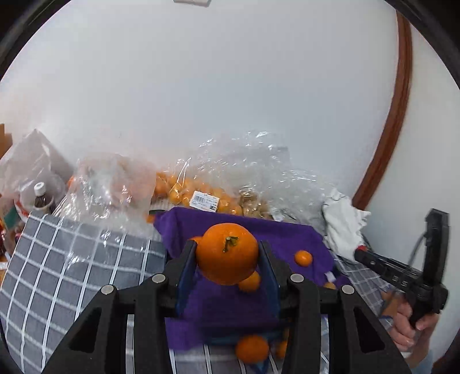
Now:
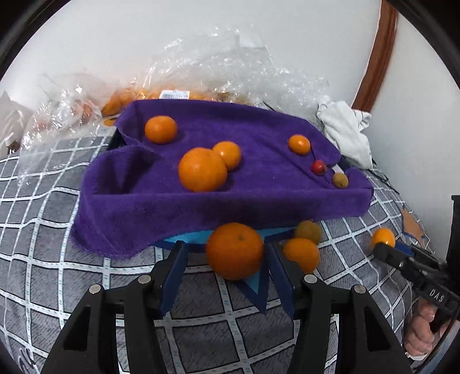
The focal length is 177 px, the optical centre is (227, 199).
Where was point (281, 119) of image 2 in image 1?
[292, 229]
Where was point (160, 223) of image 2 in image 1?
[211, 335]
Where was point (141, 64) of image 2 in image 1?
[174, 151]
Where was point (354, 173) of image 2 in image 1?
[342, 280]
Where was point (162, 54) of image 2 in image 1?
[196, 150]
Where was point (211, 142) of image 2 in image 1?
hidden
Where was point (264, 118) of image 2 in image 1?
[278, 229]
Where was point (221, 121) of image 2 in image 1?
hidden
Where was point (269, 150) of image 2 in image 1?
hidden
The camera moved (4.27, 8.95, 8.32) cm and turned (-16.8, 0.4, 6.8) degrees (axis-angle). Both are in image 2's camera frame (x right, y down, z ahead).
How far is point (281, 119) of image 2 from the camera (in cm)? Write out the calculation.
Same point in image 1: (292, 229)
Lens distortion: too large to triangulate
Depth ≈ 29.9 cm
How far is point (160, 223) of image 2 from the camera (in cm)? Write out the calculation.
Same point in image 1: (211, 335)
Lens distortion: too large to triangulate
Depth ≈ 11.7 cm
